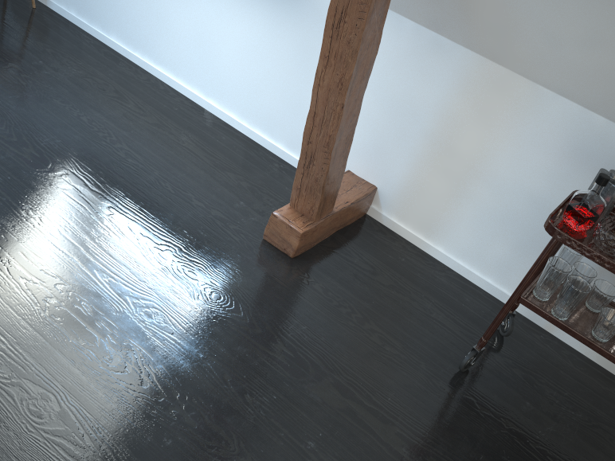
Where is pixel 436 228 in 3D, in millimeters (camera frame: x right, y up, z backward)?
(602, 12, -3309)

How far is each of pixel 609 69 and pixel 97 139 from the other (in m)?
2.25

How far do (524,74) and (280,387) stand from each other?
5.05 ft

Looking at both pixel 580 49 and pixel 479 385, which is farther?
pixel 479 385

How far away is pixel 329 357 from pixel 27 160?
160 centimetres

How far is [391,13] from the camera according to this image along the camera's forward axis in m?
3.06

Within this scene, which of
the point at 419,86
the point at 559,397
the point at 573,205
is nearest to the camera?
the point at 573,205

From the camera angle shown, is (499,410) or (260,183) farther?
(260,183)

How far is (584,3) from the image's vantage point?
7.46ft

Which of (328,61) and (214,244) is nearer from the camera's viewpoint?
(328,61)

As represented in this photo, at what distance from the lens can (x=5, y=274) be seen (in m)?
2.53

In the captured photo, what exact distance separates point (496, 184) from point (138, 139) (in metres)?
1.72

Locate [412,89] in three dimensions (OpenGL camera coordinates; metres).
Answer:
(0.46, 0.62, -3.13)

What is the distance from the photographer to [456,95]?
9.91 ft

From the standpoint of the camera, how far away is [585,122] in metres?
2.75

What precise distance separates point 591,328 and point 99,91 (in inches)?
105

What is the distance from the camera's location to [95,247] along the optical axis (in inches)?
109

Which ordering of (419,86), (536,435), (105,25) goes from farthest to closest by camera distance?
(105,25), (419,86), (536,435)

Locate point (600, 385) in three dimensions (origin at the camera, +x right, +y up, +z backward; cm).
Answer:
(121, -64, -296)

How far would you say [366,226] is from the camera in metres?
3.41

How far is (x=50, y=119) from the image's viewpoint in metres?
3.40

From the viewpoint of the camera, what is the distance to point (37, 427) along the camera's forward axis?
82.2 inches

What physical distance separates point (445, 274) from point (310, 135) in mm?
970
